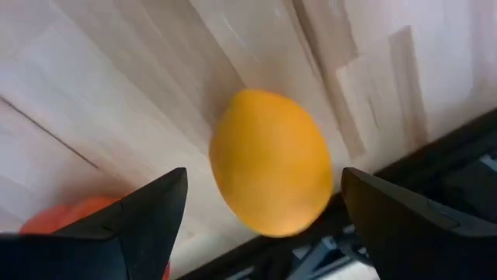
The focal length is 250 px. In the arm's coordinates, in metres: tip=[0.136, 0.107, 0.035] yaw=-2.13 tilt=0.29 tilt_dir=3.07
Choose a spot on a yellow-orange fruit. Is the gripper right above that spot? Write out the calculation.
Yellow-orange fruit: pixel (270, 160)
Where the gripper would land: (272, 181)
Gap right in the image ≈ -0.002 m
Gap up in the image ≈ 0.012 m
Image right, in the arm's axes = (cos(yaw), sin(yaw)) = (cos(-2.13), sin(-2.13)) = (-0.531, -0.848)
Image up, in the arm's axes = (-sin(yaw), cos(yaw)) = (0.848, -0.531)
Move = gap right × image right + gap up × image up = -0.002 × (-0.531, -0.848) + 0.012 × (0.848, -0.531) = (0.011, -0.005) m
Target = tip + move = (0.136, 0.107) + (0.011, -0.005) = (0.147, 0.102) m
Length of the move = √(0.011² + (-0.005)²) = 0.012 m
Lined up (within 0.02 m)? 0.012 < 0.02, so yes
